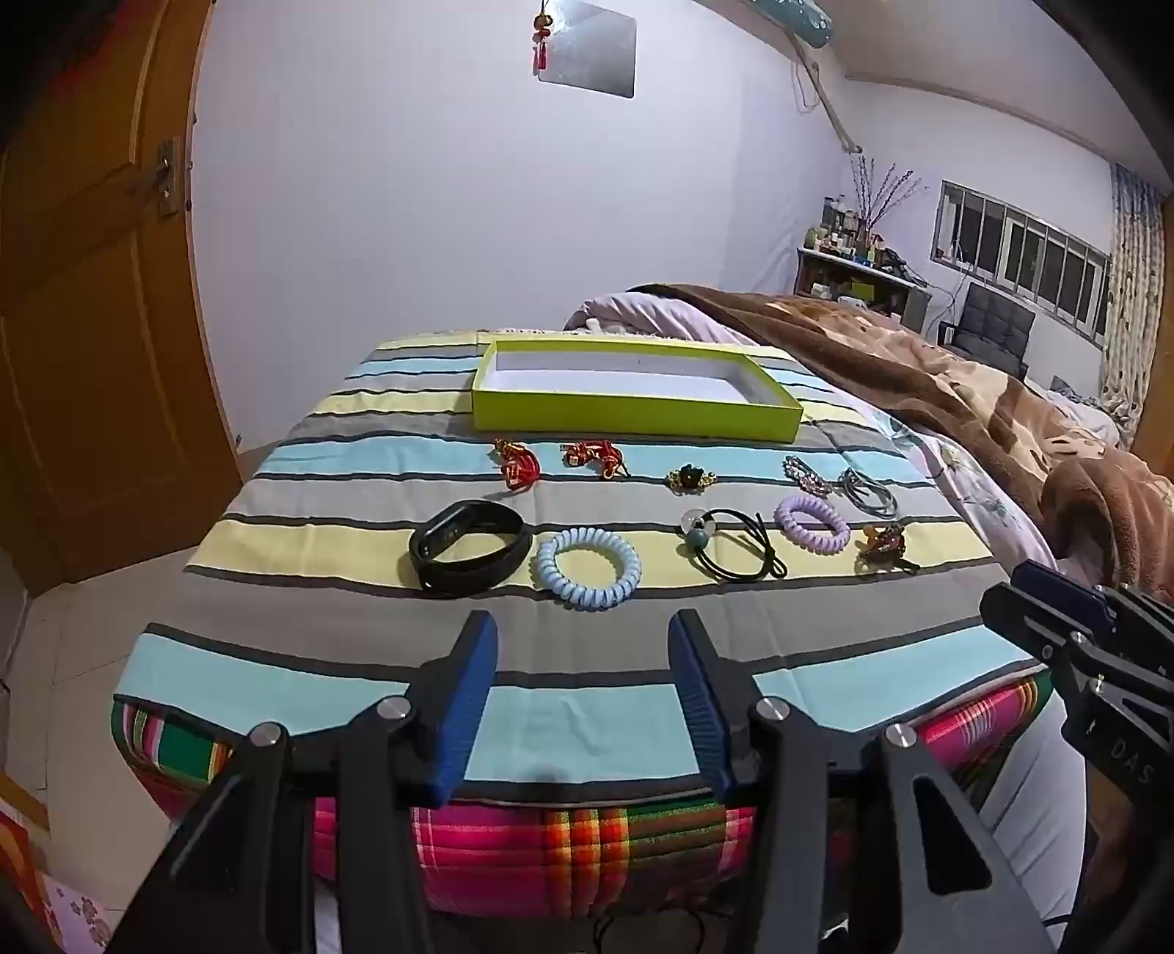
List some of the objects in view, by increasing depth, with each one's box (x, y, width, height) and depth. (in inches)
1. black wristband: [409, 500, 124, 97], 8.3 in
2. light blue coil hair tie: [536, 528, 106, 80], 8.7 in
3. black cord bracelet: [682, 509, 106, 74], 10.2 in
4. purple coil hair tie: [775, 493, 75, 62], 11.2 in
5. red braided string: [494, 439, 47, 52], 11.7 in
6. red braided string: [561, 440, 69, 40], 12.1 in
7. green white box: [473, 336, 330, 107], 17.0 in

